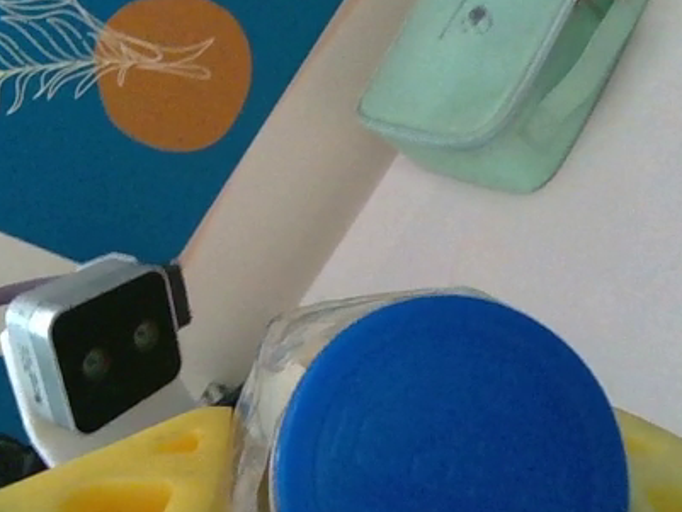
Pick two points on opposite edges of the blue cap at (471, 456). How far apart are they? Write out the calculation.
Physical size ≈ 3.2 cm
Edges: (274, 456), (625, 456)
Size in pixels = 625 − 274 = 351 px
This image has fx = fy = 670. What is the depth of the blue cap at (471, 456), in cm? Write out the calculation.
Depth = focal length × physical size ÷ size in pixels = 670 × 3.2 ÷ 351 = 6.1 cm
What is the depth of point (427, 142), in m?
0.589
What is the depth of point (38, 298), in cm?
19.0
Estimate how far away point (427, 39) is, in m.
0.653
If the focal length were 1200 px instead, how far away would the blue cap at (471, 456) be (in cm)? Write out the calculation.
Depth = focal length × physical size ÷ size in pixels = 1200 × 3.2 ÷ 351 = 10.9 cm
